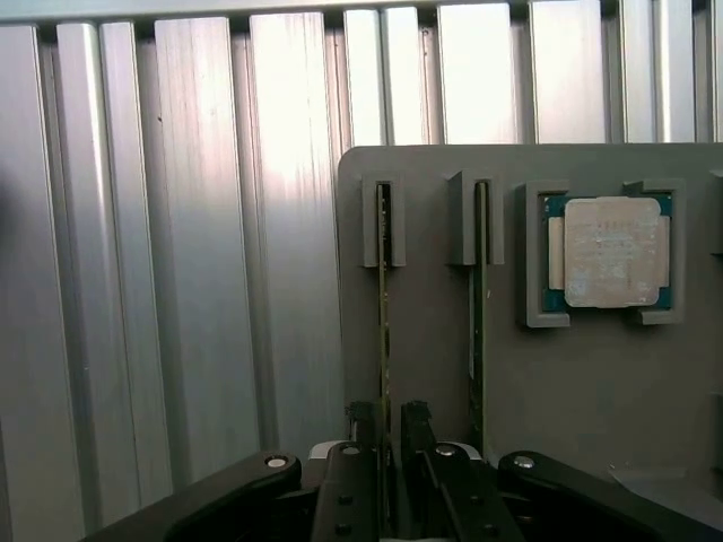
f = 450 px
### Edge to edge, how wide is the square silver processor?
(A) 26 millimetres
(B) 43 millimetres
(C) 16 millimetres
B

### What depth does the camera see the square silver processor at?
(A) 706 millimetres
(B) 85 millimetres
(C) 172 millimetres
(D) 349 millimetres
C

